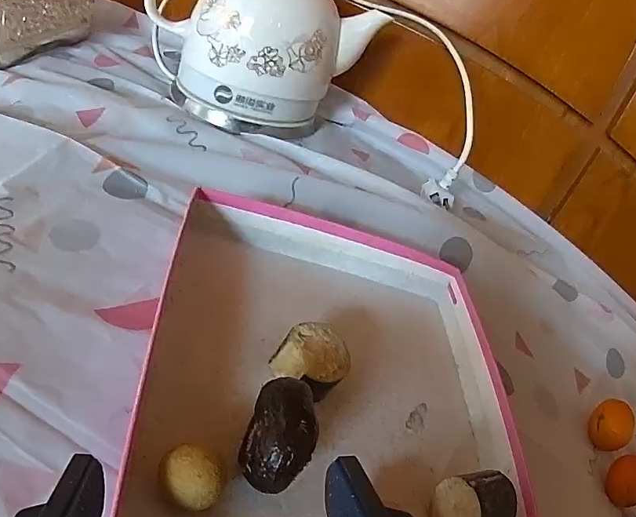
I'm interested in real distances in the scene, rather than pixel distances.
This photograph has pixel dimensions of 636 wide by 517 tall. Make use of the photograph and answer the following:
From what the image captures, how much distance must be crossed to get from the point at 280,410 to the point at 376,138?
0.422 meters

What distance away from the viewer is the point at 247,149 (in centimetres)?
38.8

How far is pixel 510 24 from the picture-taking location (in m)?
0.460

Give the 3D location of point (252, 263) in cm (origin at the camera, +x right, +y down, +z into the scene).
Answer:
(-3.9, 0.3, 28.8)

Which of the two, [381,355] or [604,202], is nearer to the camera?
[381,355]

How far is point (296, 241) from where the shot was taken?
0.306 meters

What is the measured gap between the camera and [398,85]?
1.753 feet

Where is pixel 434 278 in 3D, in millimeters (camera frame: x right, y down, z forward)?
(81, 12, 329)

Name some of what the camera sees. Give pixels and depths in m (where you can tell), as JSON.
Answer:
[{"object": "small tan round fruit", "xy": [190, 478], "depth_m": 0.150}, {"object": "white ceramic kettle", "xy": [263, 41], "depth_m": 0.392}, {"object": "silver tissue box", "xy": [12, 14], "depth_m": 0.382}, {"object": "pink-rimmed shallow box", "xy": [156, 360]}, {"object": "dark wrinkled fruit", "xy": [280, 435], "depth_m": 0.162}]

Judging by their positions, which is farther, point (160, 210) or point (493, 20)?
point (493, 20)

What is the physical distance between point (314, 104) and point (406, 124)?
0.455 ft

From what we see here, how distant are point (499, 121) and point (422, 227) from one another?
0.224m

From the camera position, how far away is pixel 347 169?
40.9 centimetres

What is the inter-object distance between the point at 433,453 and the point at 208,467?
5.13 inches

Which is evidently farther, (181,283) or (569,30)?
(569,30)

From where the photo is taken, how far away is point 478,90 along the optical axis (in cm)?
50.8

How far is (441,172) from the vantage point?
1.713ft

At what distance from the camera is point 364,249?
31.6cm
